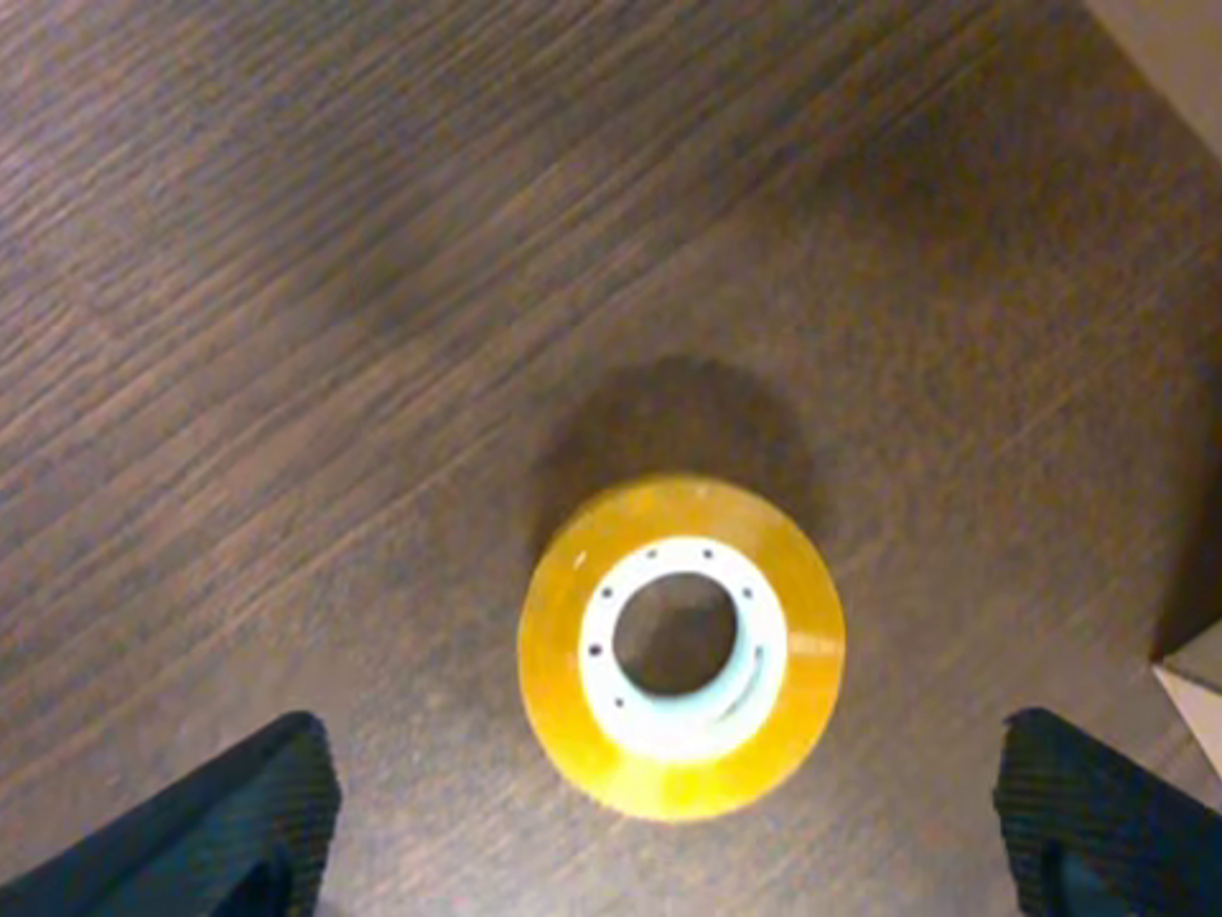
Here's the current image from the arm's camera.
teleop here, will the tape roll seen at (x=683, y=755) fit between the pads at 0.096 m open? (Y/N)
Y
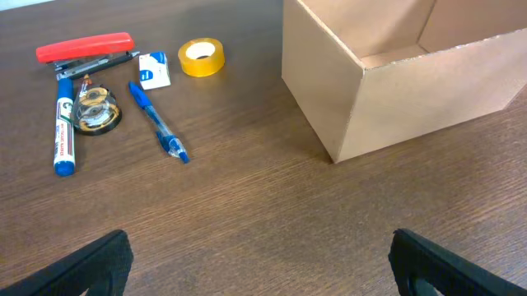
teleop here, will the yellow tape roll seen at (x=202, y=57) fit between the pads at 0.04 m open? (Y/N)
N
